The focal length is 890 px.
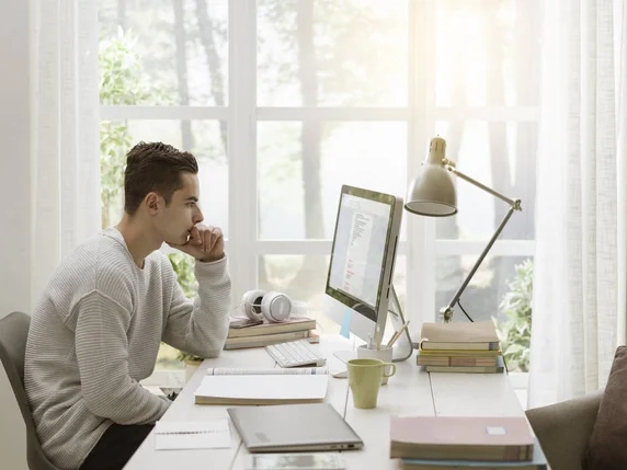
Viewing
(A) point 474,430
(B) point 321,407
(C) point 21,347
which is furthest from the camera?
(C) point 21,347

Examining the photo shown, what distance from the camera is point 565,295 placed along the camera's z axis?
3.14 m

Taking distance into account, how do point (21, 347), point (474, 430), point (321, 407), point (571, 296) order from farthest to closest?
point (571, 296), point (21, 347), point (321, 407), point (474, 430)

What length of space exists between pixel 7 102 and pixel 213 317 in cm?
135

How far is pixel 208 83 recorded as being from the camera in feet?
11.2

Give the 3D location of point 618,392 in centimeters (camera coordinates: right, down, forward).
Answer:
(74, 38, 216)

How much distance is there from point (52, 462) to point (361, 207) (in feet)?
3.24

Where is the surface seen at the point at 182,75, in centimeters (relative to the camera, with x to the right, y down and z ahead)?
(-51, -62, 344)

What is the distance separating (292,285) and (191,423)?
5.69 feet

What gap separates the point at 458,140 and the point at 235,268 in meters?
0.99

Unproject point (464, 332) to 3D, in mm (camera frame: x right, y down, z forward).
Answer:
(386, 250, 2269)

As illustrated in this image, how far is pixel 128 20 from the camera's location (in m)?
3.44

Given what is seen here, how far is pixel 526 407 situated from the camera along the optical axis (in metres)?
3.25

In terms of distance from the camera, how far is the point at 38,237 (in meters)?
3.18

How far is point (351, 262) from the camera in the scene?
2.37m

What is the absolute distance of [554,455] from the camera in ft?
7.09

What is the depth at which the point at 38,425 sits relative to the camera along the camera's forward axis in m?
2.05

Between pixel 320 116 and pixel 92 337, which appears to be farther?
pixel 320 116

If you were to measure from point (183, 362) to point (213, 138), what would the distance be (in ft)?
2.92

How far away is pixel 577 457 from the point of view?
2177 millimetres

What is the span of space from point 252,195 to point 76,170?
67cm

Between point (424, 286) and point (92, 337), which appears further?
point (424, 286)

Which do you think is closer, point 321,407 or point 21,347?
point 321,407
